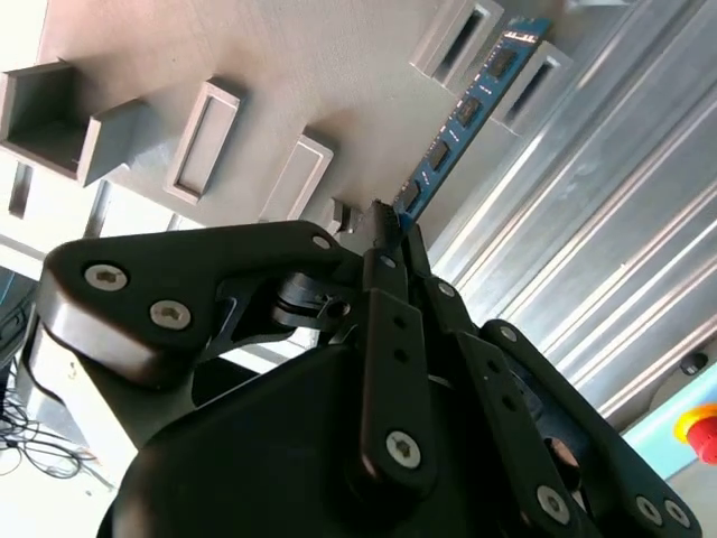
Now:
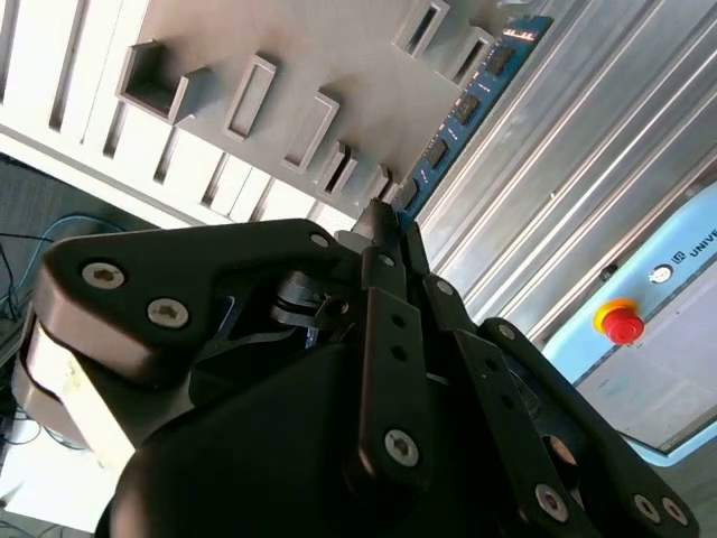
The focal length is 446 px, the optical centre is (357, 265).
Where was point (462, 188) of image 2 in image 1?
[502, 258]
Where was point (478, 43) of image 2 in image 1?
[544, 65]
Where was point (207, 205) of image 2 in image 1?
hidden
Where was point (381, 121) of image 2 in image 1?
[393, 173]
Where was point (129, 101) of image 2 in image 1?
[14, 154]
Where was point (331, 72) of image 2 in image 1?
[321, 105]
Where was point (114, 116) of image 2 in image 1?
[18, 164]
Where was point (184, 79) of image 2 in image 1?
[94, 121]
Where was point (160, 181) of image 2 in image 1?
hidden
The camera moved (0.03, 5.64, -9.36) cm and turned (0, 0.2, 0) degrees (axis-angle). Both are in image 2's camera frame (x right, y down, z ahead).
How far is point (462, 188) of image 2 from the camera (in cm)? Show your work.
In image 1: (502, 258)
Lens distortion: small
Without the rotation = (502, 258) rotated by (0, -0.2, 0) degrees = (500, 258)
Shift in y = 258 − 188 = 70 px
Pixels from centre = 258 − 265 = -7 px
Depth = (focal length × move down − pixels from centre × move ahead) / shift = (446 × 5.64 − (-7) × (-9.36)) / 70 = (2515.44 − 65.52) / 70 = 2449.92 / 70 = 35.0 cm
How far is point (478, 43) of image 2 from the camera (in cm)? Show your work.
In image 1: (544, 65)
Lens distortion: small
Without the rotation = (544, 65) rotated by (0, -0.2, 0) degrees = (542, 65)
Shift in x = 542 − 478 = 64 px
Pixels from centre = 542 − 357 = 185 px
Depth = (focal length × move right − pixels from centre × move ahead) / shift = (446 × 0.03 − 185 × (-9.36)) / 64 = (13.38 − (-1731.6)) / 64 = 1744.98 / 64 = 27.3 cm
